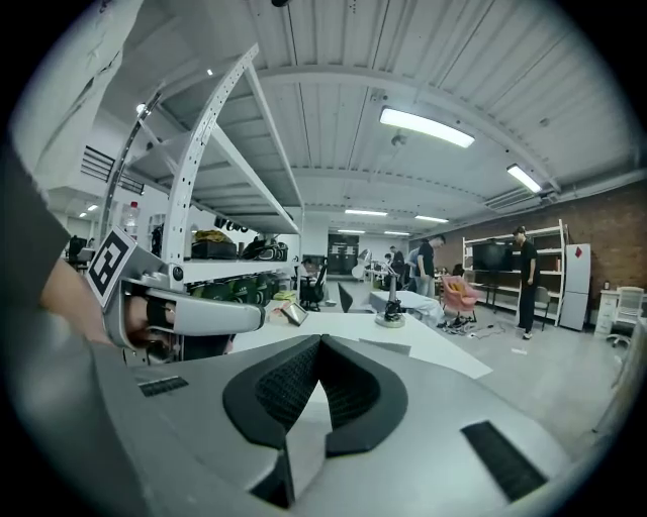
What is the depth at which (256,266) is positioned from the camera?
741 mm

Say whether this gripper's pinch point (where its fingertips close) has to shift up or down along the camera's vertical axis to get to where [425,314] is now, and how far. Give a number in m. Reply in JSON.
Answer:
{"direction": "down", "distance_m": 0.559}

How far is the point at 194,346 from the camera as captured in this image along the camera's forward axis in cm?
11.6

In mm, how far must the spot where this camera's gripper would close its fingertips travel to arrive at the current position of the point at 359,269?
554

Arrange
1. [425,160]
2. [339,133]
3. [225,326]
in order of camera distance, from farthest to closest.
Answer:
[425,160]
[339,133]
[225,326]

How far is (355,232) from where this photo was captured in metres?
4.915

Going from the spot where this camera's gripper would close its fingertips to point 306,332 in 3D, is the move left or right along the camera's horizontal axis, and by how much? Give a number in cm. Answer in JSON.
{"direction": "left", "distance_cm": 6.5}

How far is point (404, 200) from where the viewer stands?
3830mm

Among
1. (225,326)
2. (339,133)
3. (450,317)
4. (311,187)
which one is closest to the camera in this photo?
(225,326)

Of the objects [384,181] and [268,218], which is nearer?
[268,218]

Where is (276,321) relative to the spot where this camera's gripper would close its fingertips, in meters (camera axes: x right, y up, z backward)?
(-0.212, -0.238, -0.549)

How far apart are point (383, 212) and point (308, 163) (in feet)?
8.254

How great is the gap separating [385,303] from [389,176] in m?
2.592

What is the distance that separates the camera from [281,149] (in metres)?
0.979

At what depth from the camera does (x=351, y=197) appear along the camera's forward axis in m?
4.031

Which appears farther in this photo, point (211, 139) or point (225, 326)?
point (211, 139)

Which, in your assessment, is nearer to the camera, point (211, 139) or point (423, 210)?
point (211, 139)

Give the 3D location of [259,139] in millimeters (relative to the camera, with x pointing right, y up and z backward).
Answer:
(-443, 814, -838)

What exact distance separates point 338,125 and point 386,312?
2.330 meters

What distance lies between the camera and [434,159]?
202.8 cm

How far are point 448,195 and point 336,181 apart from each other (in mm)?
2727

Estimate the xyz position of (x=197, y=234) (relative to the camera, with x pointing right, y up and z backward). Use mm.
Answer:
(-861, 163, -856)

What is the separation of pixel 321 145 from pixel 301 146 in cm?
33.7

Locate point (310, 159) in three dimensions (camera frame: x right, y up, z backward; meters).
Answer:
(-0.244, 1.833, -2.498)

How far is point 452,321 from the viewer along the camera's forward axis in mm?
2106

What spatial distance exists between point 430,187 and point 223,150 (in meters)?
3.786

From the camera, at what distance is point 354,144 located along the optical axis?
2.065 m
